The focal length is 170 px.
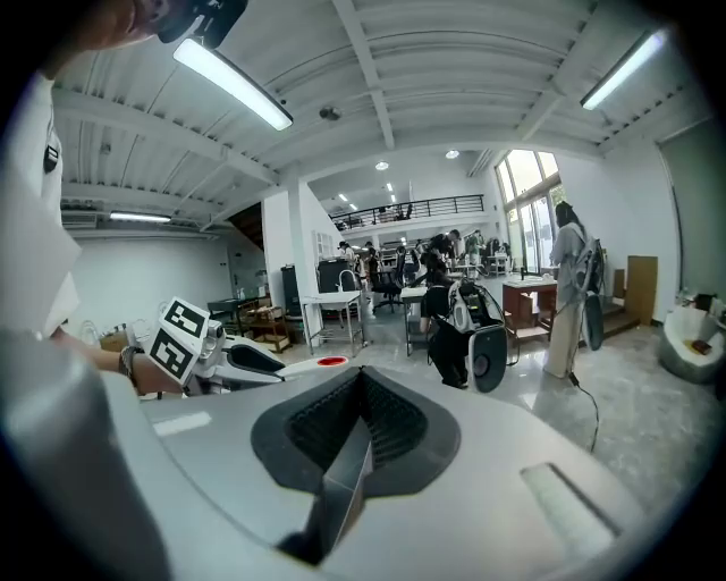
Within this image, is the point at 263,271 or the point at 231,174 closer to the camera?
the point at 231,174

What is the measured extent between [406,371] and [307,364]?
1783 millimetres

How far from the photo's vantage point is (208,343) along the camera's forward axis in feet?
0.576

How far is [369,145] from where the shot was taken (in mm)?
1981

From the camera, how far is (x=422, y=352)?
2042 millimetres

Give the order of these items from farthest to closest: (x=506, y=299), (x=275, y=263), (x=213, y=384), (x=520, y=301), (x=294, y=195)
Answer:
(x=275, y=263)
(x=294, y=195)
(x=506, y=299)
(x=520, y=301)
(x=213, y=384)

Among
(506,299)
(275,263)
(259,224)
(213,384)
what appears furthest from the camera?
(259,224)

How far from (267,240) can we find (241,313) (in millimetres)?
1431

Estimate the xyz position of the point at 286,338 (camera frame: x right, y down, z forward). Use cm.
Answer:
(-125.6, 86.6, 262.5)

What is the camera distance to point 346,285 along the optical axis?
8.627ft

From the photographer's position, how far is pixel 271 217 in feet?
9.625

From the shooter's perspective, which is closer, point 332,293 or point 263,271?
point 332,293

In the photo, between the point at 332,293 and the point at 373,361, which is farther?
the point at 332,293

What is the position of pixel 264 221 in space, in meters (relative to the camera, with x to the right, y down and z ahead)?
(-1.817, -1.196, 2.830)

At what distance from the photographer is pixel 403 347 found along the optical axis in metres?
2.244

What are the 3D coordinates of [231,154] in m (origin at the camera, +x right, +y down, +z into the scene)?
(-1.695, -1.704, 1.569)

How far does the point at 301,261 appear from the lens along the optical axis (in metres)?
2.500

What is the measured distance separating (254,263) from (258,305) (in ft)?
7.530

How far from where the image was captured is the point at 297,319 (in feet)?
9.311

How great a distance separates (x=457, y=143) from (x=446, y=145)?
154 millimetres

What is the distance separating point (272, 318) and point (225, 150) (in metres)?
2.615

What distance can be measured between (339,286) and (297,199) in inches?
58.96

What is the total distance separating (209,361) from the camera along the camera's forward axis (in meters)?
0.163
